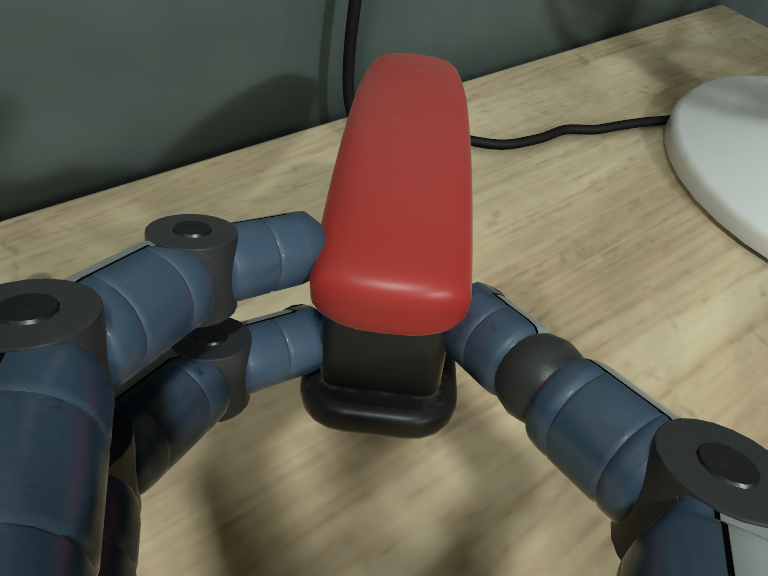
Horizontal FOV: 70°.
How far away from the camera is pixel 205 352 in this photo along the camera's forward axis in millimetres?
107

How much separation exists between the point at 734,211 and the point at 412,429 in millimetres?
261

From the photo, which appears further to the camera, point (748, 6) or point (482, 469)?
point (748, 6)

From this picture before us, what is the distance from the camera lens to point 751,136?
12.69 inches

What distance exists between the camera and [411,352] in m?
0.120

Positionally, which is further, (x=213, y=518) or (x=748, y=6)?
(x=748, y=6)

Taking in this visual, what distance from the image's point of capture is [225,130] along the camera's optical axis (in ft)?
0.966

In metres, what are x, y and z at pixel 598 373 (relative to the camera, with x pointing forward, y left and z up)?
(0.096, -0.037, -0.015)

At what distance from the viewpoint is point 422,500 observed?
194mm

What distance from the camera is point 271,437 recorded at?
0.663 feet

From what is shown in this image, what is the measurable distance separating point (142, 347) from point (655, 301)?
0.249 metres

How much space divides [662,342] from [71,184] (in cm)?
28.6

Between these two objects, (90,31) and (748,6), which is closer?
(90,31)

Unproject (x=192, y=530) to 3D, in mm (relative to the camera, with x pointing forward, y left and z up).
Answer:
(180, 62, -79)

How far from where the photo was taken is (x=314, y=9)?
27.6 cm

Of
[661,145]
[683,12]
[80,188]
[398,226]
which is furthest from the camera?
[683,12]

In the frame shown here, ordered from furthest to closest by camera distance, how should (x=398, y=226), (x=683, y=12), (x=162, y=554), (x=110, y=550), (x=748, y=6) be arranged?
(x=748, y=6)
(x=683, y=12)
(x=162, y=554)
(x=398, y=226)
(x=110, y=550)

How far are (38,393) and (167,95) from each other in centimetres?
23.7

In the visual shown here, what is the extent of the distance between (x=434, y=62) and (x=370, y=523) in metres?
0.161

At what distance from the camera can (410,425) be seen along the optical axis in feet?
0.402

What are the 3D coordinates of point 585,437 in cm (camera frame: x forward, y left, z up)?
(8.9, -3.2, -2.4)

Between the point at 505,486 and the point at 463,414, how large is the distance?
0.031 metres

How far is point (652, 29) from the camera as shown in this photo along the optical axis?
459mm
